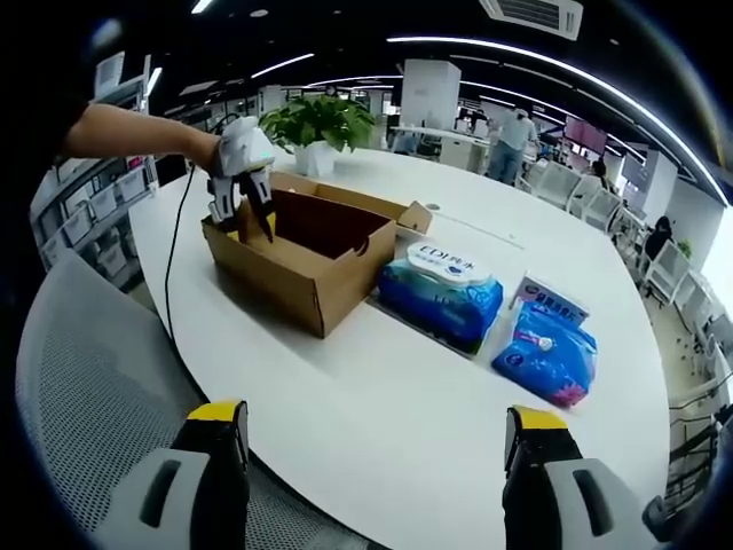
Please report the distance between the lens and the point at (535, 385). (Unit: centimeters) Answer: Roughly 22.1 centimeters.
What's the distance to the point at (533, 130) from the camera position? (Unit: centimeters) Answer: Roughly 176.7 centimeters.
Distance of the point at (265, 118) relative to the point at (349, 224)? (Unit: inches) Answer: Roughly 24.6 inches.
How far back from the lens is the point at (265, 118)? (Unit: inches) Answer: Roughly 22.7 inches.
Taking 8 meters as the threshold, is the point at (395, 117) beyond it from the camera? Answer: No.
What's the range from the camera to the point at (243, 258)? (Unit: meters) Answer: Roughly 0.278 meters.
